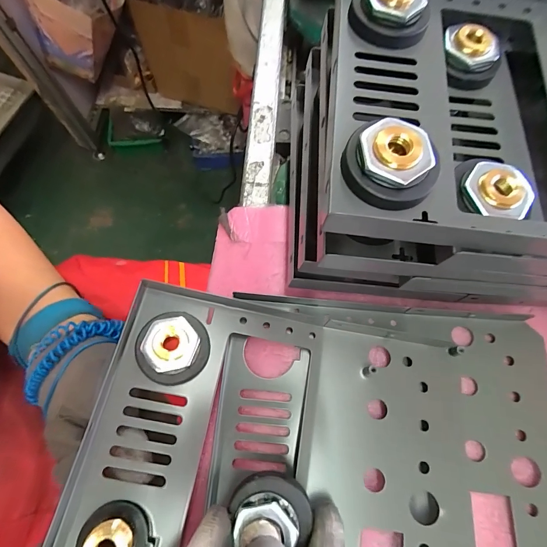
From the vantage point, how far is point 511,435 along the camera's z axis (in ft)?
0.611

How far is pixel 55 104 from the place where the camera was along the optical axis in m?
0.962

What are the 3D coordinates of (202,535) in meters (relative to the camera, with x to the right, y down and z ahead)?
(-0.029, 0.107, 0.136)

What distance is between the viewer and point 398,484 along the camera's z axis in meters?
0.171

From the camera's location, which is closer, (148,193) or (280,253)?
(280,253)

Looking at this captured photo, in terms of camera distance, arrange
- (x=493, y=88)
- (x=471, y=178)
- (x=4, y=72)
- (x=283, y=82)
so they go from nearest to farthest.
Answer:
1. (x=471, y=178)
2. (x=493, y=88)
3. (x=283, y=82)
4. (x=4, y=72)

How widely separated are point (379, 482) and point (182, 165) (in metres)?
1.167

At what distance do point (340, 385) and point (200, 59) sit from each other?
1.053 meters

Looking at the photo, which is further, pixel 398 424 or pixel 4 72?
pixel 4 72

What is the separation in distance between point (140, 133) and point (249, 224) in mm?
1042

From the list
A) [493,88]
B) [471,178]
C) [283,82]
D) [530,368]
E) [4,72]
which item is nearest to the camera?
[471,178]

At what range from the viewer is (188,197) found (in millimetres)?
1189

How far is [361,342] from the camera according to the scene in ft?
0.657

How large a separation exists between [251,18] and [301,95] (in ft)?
1.087

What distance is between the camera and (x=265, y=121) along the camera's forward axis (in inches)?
10.84

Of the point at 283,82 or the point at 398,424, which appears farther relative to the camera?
the point at 283,82

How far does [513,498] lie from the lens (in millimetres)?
176

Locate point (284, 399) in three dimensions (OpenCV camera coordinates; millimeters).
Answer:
(6, 74, 195)

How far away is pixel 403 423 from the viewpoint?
182 millimetres

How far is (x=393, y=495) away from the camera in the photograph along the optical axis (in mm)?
169

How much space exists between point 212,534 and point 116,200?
4.149ft

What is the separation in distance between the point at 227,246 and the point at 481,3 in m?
0.193

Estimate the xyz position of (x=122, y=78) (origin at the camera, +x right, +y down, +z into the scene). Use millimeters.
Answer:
(-499, -643, 1103)
